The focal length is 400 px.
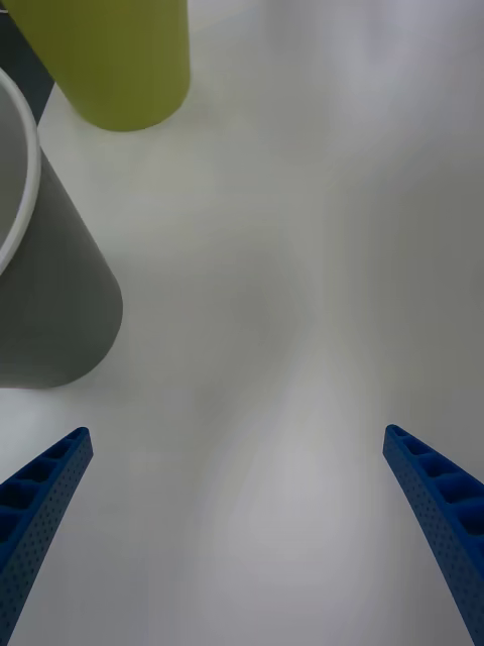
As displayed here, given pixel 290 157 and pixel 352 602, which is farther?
pixel 290 157

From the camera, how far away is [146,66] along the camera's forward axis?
408mm

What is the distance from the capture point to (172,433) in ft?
1.271

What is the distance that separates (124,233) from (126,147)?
11.7 cm

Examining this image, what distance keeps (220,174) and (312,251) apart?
0.477 feet

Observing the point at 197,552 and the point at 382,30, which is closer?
the point at 197,552

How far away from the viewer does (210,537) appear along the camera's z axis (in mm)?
362

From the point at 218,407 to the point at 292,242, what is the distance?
0.648ft

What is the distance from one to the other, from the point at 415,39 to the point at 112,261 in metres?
0.494

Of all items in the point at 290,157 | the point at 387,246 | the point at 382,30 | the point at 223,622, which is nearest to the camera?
the point at 223,622

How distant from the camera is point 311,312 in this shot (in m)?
0.420

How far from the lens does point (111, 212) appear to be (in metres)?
0.457

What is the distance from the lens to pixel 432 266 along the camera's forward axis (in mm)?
433

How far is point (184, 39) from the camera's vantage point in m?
0.430

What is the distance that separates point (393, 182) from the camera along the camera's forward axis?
463 mm

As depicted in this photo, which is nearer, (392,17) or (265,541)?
(265,541)

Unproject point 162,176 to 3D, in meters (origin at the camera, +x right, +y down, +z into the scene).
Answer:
(-0.092, -0.177, 0.469)

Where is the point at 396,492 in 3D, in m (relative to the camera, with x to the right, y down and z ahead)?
(0.147, 0.157, 0.371)

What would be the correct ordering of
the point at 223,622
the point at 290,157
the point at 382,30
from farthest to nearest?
the point at 382,30
the point at 290,157
the point at 223,622

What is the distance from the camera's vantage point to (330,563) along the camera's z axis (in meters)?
0.355

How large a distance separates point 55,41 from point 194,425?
37.9 cm

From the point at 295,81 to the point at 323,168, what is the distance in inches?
5.32

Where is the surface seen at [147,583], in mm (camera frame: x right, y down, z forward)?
(-83, 232, 352)
